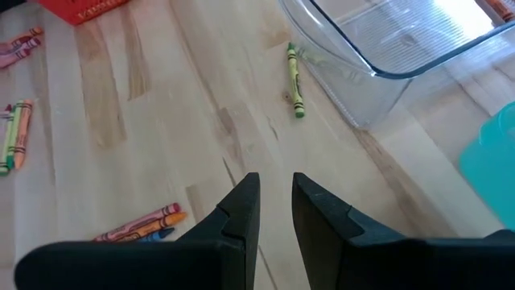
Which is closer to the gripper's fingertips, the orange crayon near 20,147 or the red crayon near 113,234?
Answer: the red crayon
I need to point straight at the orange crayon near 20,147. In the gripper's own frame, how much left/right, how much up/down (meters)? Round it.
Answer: 0.28 m left / 0.05 m down
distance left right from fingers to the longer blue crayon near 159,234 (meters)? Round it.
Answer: 0.09 m left
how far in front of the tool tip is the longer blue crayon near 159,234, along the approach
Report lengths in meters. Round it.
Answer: 0.09 m
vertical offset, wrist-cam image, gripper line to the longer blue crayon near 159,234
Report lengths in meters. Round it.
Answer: 0.10 m down
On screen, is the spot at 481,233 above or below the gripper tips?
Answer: below
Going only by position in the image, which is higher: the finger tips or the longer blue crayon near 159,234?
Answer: the finger tips
